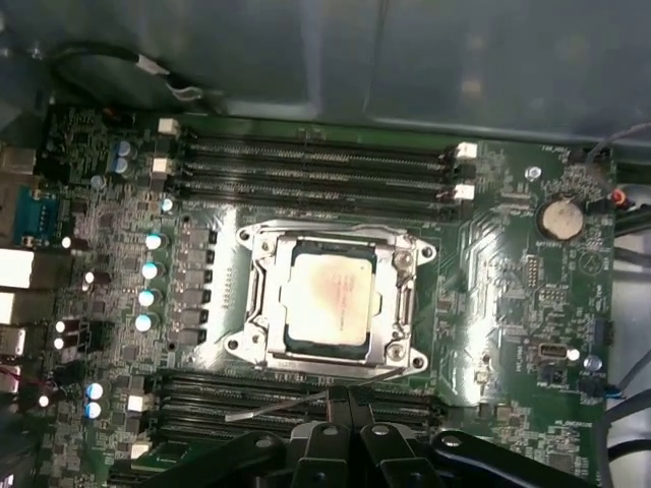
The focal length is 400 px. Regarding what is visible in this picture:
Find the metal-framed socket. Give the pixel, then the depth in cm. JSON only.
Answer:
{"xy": [407, 305], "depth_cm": 20.2}

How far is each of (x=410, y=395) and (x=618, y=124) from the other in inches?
6.48

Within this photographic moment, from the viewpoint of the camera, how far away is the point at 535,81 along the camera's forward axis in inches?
6.24

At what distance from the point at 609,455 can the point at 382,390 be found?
0.121m

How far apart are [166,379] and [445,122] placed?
7.57 inches

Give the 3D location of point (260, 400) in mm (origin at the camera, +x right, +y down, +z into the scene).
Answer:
(-32, 76, 204)

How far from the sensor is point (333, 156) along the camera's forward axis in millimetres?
213

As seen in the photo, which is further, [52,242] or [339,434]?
[52,242]

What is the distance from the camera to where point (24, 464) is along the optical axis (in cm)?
20.0

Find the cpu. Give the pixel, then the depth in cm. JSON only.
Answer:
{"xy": [329, 299], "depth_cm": 20.1}

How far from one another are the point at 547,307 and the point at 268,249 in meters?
0.147

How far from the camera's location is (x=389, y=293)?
202 millimetres

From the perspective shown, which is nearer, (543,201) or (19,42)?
(19,42)

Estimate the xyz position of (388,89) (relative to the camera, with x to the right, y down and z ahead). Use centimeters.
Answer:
(2.8, -7.0, 17.6)

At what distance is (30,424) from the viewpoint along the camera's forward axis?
207 mm

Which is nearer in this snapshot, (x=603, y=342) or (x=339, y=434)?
(x=339, y=434)

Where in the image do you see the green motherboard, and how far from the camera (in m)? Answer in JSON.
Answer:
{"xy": [508, 264], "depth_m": 0.209}

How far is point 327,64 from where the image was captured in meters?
0.161

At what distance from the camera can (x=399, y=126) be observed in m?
0.212

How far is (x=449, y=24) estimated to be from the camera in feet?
0.424
